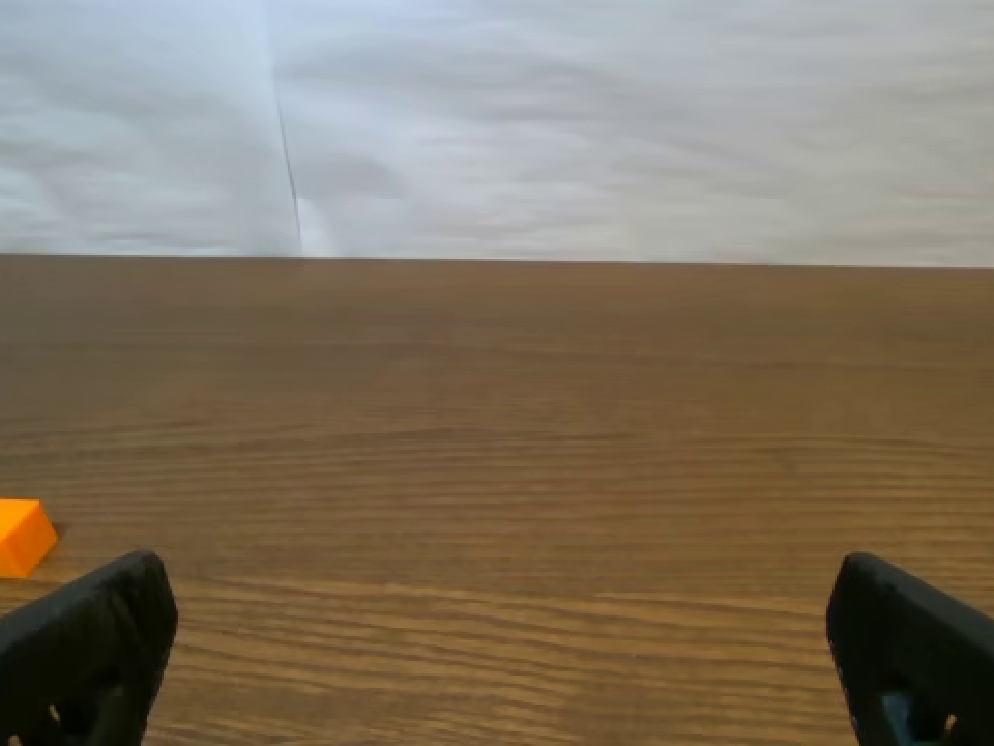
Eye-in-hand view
Query: How much lateral travel brings the tool tip in line with the orange cube @ x=3, y=539? [inches] Count left as positive.
Result: 9.2
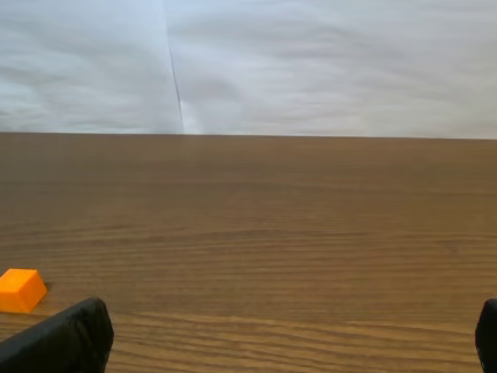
Query: How much lateral travel brings the tool tip in line with the orange cube @ x=16, y=291? [inches] Count left as positive.
Result: 9.2
